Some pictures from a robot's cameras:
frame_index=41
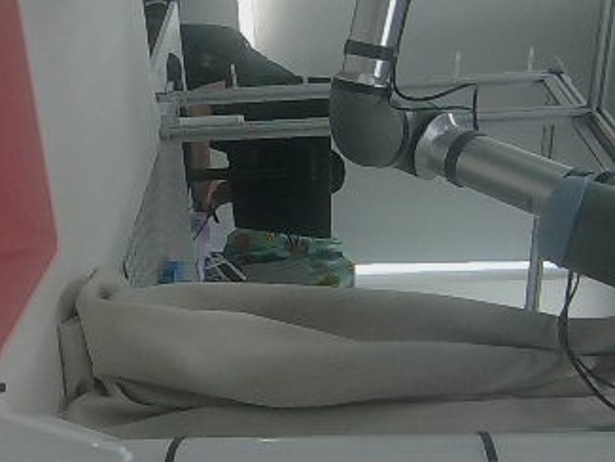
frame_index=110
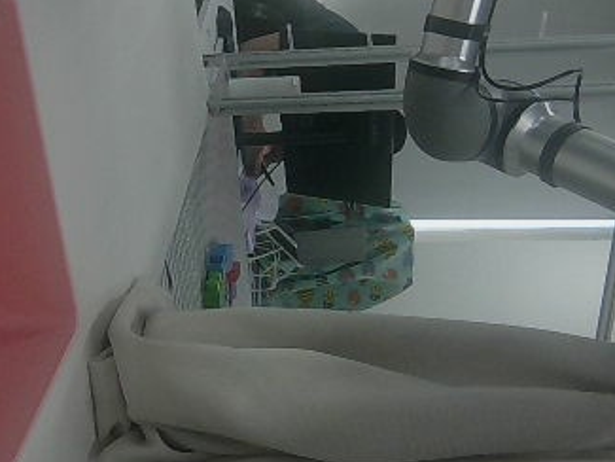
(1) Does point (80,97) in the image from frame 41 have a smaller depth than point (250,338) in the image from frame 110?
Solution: nope
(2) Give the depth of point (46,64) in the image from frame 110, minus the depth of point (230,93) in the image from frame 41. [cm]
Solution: -132.0
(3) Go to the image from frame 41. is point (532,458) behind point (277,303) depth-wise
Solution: nope
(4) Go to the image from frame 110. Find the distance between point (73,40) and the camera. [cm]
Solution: 89.0
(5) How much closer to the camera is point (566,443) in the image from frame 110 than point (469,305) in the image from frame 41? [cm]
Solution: 21.7
